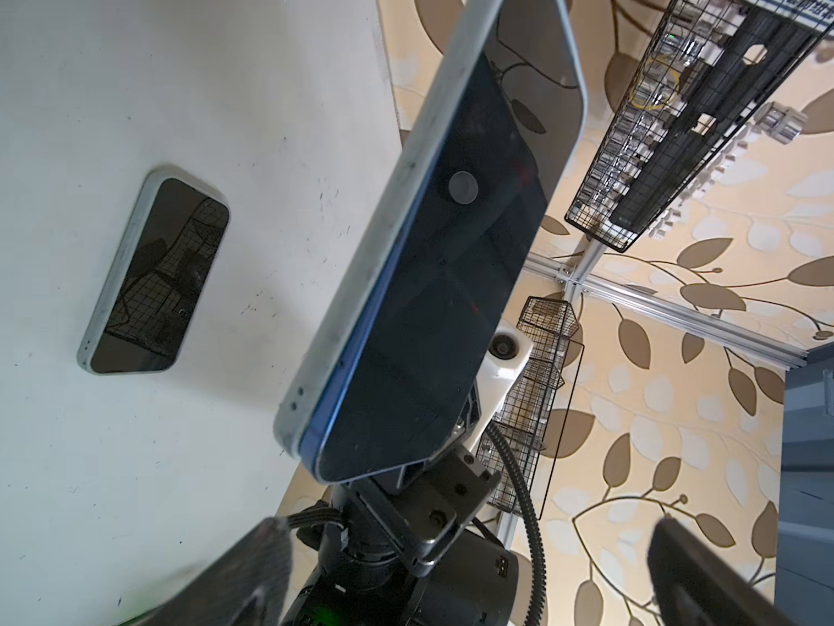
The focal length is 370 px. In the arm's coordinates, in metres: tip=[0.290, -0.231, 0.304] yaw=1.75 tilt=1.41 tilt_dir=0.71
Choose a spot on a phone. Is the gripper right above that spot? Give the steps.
Phone: at (180, 216)
Going straight down, the gripper lands: left of the image
Error right in the image ~ 0.072 m
Error up in the image ~ -0.182 m
Image right, in the arm's axes = (cos(yaw), sin(yaw)) = (cos(1.75), sin(1.75)) = (-0.178, 0.984)
Image up, in the arm's axes = (-sin(yaw), cos(yaw)) = (-0.984, -0.178)
Move = error right * image right + error up * image up = 0.072 * (-0.178, 0.984) + (-0.182) * (-0.984, -0.178) = (0.166, 0.103) m
Target = tip + move = (0.290, -0.231) + (0.166, 0.103) = (0.456, -0.128) m
Distance to move = sqrt(0.166**2 + 0.103**2) = 0.195 m
Lined up (within 0.02 m)? 0.195 >= 0.02, so no
